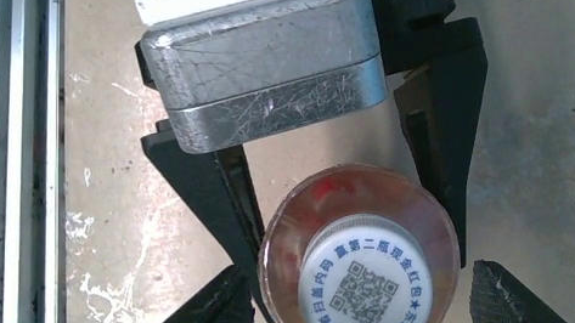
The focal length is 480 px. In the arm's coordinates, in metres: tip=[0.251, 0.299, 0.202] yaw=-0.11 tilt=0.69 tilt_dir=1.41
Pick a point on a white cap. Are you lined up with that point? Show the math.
White cap: at (367, 283)
Where the gripper would land if lowered vertically: (359, 277)
Offset right in the image ≈ 0.002 m
Offset up in the image ≈ -0.001 m
Image right, in the arm's axes = (cos(yaw), sin(yaw)) = (cos(-0.11), sin(-0.11)) = (0.994, -0.110)
Image up, in the arm's axes = (-sin(yaw), cos(yaw)) = (0.110, 0.994)
Move = offset right × image right + offset up × image up = 0.002 × (0.994, -0.110) + (-0.001) × (0.110, 0.994) = (0.002, -0.001) m
Goal = tip + move = (0.251, 0.299) + (0.002, -0.001) = (0.253, 0.298) m
Length of the move = √(0.002² + (-0.001)²) = 0.002 m
Lined up (within 0.02 m)? 0.002 < 0.02, so yes
